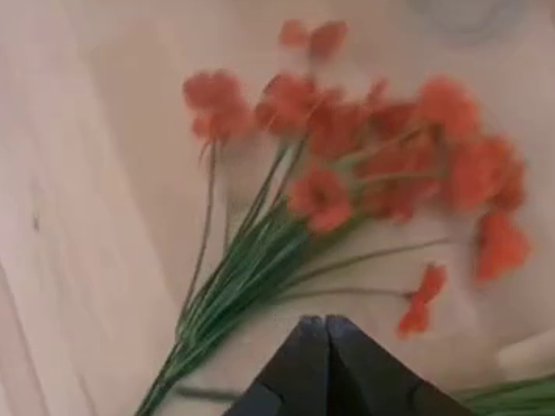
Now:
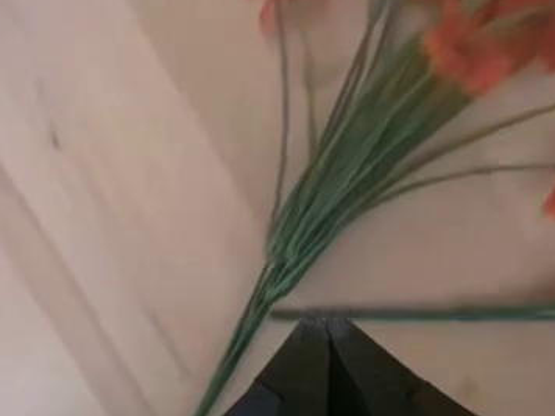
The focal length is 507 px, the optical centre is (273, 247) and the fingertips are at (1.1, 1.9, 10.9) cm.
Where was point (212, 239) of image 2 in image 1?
[138, 317]
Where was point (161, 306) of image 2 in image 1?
[89, 371]
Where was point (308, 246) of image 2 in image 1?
[209, 333]
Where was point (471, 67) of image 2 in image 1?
[323, 211]
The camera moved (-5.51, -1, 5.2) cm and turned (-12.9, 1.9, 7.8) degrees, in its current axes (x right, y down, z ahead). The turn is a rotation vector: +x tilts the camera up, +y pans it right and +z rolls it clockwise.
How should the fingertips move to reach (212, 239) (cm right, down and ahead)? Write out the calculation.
Same point in image 1: (138, 317)
Lens distortion: small
Without the rotation = (138, 317) rotated by (12.9, -1.9, -7.8) degrees = (124, 222)
Disparity in x = 124 − 212 = -88 px
Pixels from centre = 124 − 273 = -149 px
Depth = (focal length × move right − pixels from centre × move ahead) / disparity = (507 × (-5.51) − (-149) × 5.2) / (-88) = (-2793.57 − (-774.8)) / (-88) = -2018.77 / (-88) = 22.9 cm
Right of the camera = (x − centre x) × depth / focal length = (212 − 273) × 22.9 / 507 = -2.8 cm
Down from the camera = (y − centre y) × depth / focal length = (239 − 247) × 22.9 / 507 = -0.4 cm
From the fingertips = (right, down, depth) − fingertips = (-2.8, -0.4, 22.9) − (1.1, 1.9, 10.9) = (-3.9, -2.3, 12.0) cm
Between the fingers? no
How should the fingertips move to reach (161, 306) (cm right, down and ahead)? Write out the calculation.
Same point in image 1: (89, 371)
Lens distortion: small
Without the rotation = (89, 371) rotated by (12.9, -1.9, -7.8) degrees = (87, 280)
Disparity in x = 87 − 161 = -74 px
Pixels from centre = 87 − 273 = -186 px
Depth = (focal length × move right − pixels from centre × move ahead) / disparity = (507 × (-5.51) − (-186) × 5.2) / (-74) = (-2793.57 − (-967.2)) / (-74) = -1826.37 / (-74) = 24.7 cm
Right of the camera = (x − centre x) × depth / focal length = (161 − 273) × 24.7 / 507 = -5.5 cm
Down from the camera = (y − centre y) × depth / focal length = (306 − 247) × 24.7 / 507 = 2.9 cm
From the fingertips = (right, down, depth) − fingertips = (-5.5, 2.9, 24.7) − (1.1, 1.9, 10.9) = (-6.6, 1.0, 13.8) cm
Between the fingers? no
